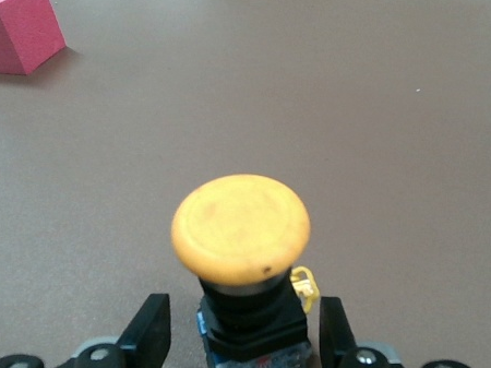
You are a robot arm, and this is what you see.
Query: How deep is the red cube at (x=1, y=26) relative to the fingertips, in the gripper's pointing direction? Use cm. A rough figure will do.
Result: 18 cm
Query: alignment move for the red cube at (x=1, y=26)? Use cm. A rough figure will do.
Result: Left by 20 cm, then up by 16 cm
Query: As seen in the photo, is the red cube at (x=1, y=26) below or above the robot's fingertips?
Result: Above
